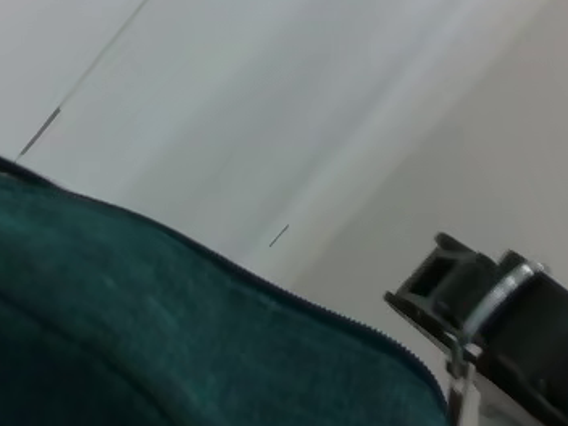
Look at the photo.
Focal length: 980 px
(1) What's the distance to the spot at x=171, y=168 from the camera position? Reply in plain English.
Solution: Relative to the camera, the spot at x=171, y=168 sits at a depth of 933 mm.
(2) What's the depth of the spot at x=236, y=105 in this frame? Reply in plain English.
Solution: In camera coordinates, the spot at x=236, y=105 has a depth of 950 mm.
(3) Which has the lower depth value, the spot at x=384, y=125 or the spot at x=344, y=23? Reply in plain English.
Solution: Between the spot at x=384, y=125 and the spot at x=344, y=23, the one more in the foreground is the spot at x=344, y=23.
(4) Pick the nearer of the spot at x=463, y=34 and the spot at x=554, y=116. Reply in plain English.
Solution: In the depth comparison of the spot at x=463, y=34 and the spot at x=554, y=116, the closer one is the spot at x=463, y=34.
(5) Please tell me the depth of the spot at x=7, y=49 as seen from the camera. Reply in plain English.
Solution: The camera depth at the spot at x=7, y=49 is 590 mm.
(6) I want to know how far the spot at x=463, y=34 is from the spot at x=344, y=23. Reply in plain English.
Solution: The 3D distance between the spot at x=463, y=34 and the spot at x=344, y=23 comes to 449 mm.
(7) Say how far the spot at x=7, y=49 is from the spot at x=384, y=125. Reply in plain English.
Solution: The distance of the spot at x=7, y=49 from the spot at x=384, y=125 is about 919 mm.
